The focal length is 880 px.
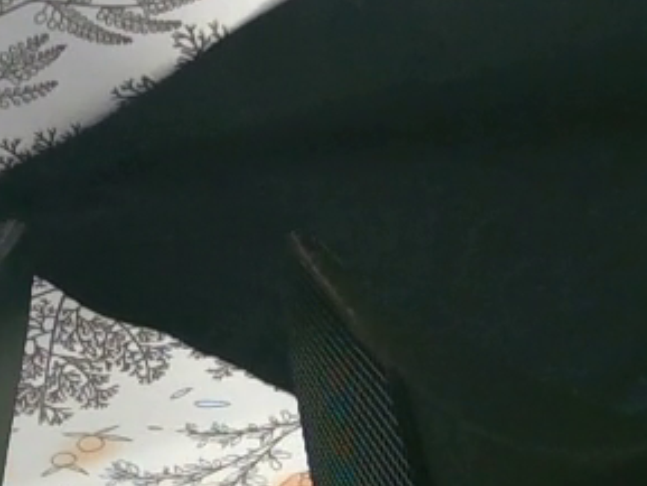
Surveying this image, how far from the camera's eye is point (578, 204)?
196 mm

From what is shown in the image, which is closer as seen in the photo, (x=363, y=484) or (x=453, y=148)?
(x=363, y=484)

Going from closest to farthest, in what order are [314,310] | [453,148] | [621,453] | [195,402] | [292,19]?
[621,453] < [314,310] < [292,19] < [453,148] < [195,402]

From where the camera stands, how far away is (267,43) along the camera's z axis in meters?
0.16

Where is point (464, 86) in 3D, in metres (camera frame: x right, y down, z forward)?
(0.027, -0.031, 0.176)

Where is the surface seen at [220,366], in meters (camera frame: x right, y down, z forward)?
(-0.025, 0.030, 0.218)

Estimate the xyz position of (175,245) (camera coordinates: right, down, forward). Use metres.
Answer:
(-0.031, 0.001, 0.182)

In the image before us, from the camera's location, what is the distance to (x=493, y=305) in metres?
0.21

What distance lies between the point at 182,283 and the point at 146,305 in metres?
0.01

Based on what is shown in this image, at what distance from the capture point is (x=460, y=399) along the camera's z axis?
0.08m

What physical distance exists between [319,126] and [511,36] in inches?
1.56

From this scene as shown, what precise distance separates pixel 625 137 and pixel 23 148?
0.12 meters

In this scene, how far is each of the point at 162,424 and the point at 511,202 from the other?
0.338ft

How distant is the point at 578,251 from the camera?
202 millimetres

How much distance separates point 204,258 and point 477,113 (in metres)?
0.06

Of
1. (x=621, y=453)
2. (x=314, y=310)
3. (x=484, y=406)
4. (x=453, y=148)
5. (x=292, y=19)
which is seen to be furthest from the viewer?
(x=453, y=148)

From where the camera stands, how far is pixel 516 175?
190 mm

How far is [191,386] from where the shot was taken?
0.723 feet

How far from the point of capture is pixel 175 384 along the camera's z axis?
0.716 ft

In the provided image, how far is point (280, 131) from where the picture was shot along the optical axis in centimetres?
17.3

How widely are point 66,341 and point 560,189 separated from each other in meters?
0.11

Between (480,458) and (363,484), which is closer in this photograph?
(480,458)
